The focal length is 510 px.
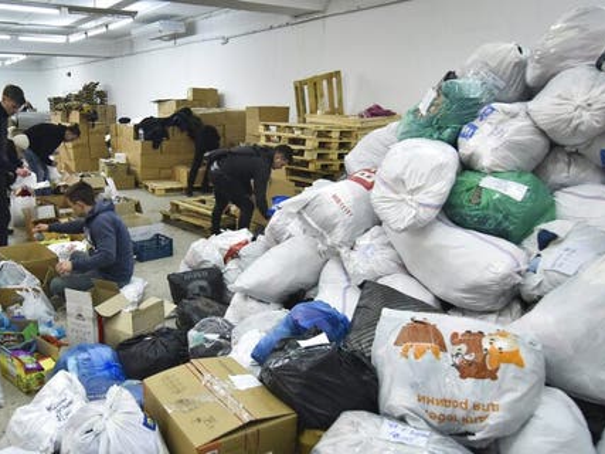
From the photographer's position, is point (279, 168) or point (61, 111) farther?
point (61, 111)

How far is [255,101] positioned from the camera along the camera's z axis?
8307 millimetres

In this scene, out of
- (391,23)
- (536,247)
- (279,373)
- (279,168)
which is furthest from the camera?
(391,23)

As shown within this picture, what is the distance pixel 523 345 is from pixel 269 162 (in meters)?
3.43

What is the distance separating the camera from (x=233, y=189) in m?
4.61

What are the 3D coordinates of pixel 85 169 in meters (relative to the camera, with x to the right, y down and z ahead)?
(-4.03, -1.07, 9.08)

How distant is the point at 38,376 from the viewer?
2.33 meters

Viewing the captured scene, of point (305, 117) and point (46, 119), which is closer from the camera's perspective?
point (305, 117)

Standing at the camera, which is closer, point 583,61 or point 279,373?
point 279,373

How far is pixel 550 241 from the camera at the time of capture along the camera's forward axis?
6.39 ft

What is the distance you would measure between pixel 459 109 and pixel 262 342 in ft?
4.54

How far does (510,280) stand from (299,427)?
2.97 feet

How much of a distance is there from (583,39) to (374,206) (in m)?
1.14

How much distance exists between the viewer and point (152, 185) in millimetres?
7671

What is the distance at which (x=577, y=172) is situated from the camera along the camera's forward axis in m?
2.24

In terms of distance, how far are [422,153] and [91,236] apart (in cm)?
205

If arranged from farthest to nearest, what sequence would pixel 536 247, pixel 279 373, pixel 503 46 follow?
pixel 503 46 > pixel 536 247 > pixel 279 373

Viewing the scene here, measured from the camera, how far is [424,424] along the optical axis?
1419mm

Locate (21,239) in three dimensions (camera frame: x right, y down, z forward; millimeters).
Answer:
(-2794, 120, 4818)

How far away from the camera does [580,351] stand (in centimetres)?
148

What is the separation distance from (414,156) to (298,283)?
94cm

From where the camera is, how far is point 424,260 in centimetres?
212

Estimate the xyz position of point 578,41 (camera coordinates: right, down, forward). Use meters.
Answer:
(1.18, -0.79, 2.28)
